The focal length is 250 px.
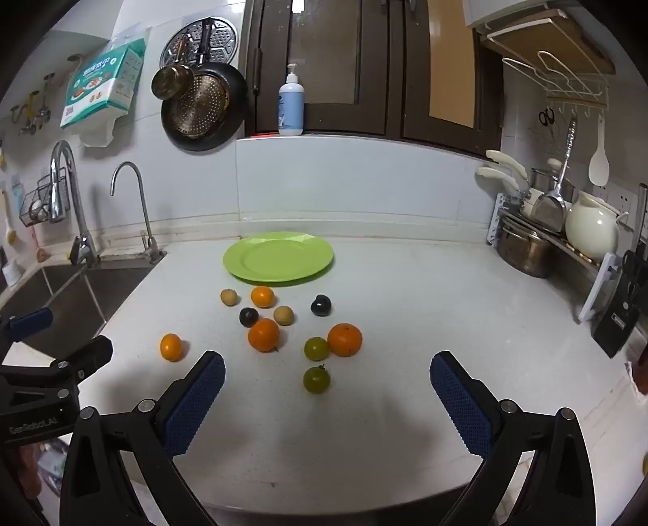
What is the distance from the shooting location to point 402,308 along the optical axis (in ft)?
1.226

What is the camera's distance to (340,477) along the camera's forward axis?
0.162m

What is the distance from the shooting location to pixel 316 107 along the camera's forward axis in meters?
0.514

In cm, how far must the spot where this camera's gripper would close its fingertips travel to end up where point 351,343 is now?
15.2

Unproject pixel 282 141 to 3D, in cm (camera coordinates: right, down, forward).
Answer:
(-10.1, -30.7, 49.5)

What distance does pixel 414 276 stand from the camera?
46.1 cm

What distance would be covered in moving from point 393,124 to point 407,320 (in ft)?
1.651

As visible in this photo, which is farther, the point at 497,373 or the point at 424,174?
the point at 424,174

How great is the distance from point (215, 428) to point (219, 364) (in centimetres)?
15.7

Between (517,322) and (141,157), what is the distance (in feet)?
2.992

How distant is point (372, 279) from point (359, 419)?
271mm

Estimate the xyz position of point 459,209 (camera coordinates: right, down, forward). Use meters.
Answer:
(0.368, -0.191, 0.606)

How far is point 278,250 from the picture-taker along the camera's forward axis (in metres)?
0.520

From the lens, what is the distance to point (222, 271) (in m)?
0.449

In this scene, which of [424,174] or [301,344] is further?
[424,174]

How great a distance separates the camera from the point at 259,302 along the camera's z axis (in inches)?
13.76

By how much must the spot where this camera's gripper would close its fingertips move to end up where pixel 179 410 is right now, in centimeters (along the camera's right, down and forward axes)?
(-5.0, 0.7, -6.6)

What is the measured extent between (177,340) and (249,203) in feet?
1.314

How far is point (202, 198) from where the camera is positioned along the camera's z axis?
0.543 meters

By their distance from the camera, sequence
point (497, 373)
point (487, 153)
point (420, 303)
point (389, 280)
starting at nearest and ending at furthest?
point (497, 373) → point (420, 303) → point (389, 280) → point (487, 153)

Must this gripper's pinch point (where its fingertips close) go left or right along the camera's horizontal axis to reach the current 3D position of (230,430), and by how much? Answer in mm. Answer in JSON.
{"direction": "left", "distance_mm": 94}

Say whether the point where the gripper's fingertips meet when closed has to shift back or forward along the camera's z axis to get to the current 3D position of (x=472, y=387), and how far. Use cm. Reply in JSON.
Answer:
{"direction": "back", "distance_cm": 5.7}

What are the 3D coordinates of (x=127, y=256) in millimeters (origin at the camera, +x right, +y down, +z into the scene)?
(-549, -60, 521)

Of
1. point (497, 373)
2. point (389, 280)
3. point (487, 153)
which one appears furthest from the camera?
point (487, 153)

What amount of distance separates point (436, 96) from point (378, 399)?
726 mm

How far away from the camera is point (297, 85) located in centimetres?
43.5
